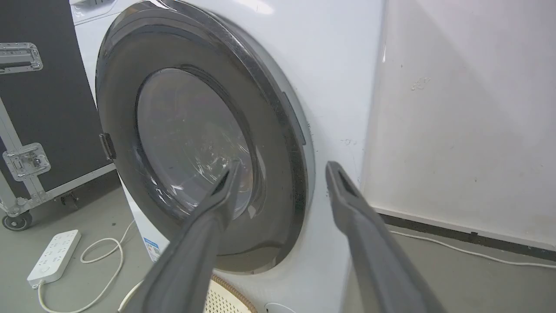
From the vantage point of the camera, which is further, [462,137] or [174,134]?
[462,137]

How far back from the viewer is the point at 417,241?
0.779 metres

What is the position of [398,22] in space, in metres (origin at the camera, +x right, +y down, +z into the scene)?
(0.367, -0.398, 0.622)

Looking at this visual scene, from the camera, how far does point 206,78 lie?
11.87 inches

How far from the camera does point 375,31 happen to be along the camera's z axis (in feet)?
0.688

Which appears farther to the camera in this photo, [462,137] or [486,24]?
[462,137]

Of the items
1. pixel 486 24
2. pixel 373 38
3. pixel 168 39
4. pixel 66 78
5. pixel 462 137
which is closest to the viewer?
pixel 373 38

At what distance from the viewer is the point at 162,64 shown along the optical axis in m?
0.340

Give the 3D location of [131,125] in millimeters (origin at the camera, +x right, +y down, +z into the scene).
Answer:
(-313, -63, 454)

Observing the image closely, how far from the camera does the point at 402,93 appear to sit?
68.5 centimetres

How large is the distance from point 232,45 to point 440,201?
862mm

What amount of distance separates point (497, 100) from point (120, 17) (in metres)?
0.915

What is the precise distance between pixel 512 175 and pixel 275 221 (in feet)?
2.610

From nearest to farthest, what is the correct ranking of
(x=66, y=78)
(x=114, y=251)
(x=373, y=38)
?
(x=373, y=38)
(x=114, y=251)
(x=66, y=78)

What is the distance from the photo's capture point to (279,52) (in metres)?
0.263

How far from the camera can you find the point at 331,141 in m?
0.273

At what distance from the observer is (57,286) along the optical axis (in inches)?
25.95

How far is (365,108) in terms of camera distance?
0.240 metres

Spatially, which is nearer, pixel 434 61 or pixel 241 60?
pixel 241 60

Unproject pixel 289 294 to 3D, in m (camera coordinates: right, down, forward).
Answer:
(0.027, 0.293, 0.439)

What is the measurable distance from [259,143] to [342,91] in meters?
0.123

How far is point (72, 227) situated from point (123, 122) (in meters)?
0.863

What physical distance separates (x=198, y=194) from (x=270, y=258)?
0.239 metres
